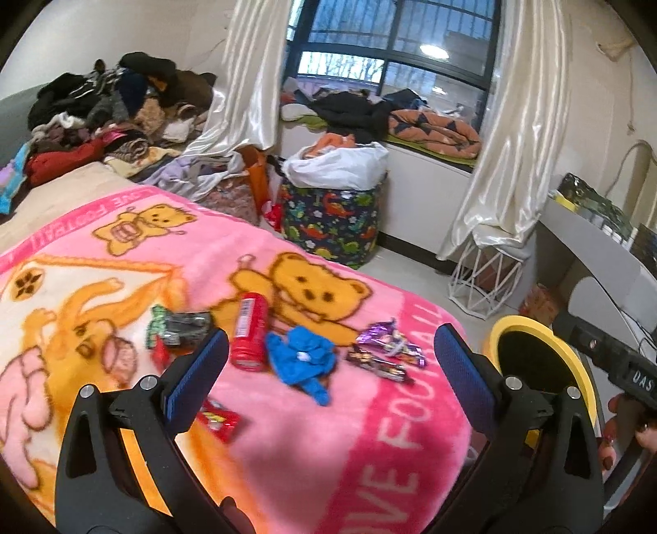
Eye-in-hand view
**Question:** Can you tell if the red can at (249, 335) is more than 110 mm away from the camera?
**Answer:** yes

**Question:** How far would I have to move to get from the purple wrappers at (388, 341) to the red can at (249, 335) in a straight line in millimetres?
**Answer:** 153

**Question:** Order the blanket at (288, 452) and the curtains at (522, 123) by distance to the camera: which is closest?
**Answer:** blanket

